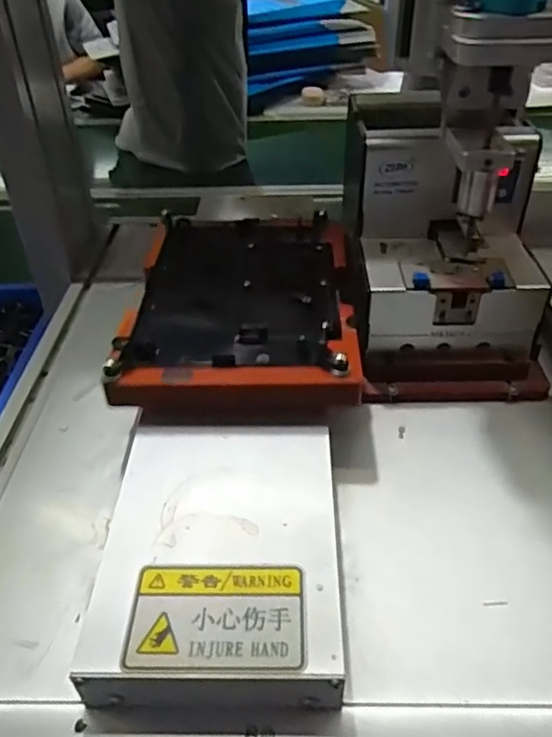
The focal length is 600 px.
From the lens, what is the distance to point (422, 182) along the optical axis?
0.438 m

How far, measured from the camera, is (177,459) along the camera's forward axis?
13.94 inches

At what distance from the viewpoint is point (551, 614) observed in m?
0.311

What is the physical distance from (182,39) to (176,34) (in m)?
0.015

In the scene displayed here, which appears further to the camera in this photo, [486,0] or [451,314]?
[451,314]

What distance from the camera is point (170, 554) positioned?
1.008ft

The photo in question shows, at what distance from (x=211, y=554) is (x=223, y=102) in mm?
1057

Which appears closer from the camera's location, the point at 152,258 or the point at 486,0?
the point at 486,0

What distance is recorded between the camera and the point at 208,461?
35.5 cm

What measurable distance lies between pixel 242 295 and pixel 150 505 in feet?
0.559

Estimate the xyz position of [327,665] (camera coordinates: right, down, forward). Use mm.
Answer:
(23, 130, 262)

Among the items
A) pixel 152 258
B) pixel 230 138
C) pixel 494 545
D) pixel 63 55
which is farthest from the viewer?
pixel 63 55

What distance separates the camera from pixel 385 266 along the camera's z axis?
42.6 centimetres

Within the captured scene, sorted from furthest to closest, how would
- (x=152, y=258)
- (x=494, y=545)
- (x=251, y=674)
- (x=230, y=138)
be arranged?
(x=230, y=138) > (x=152, y=258) > (x=494, y=545) > (x=251, y=674)

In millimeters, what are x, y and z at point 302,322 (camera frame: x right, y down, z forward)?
(18, -31, 403)

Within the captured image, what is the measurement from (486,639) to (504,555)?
5.4 centimetres

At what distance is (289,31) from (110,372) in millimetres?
1408

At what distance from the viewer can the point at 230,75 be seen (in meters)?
1.149

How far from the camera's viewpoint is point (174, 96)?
113.0 centimetres

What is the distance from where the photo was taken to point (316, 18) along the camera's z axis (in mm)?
1488

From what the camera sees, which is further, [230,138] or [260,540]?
[230,138]

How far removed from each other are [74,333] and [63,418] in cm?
10.9

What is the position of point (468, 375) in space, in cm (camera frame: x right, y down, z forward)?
(14.1, 0.5, 43.9)
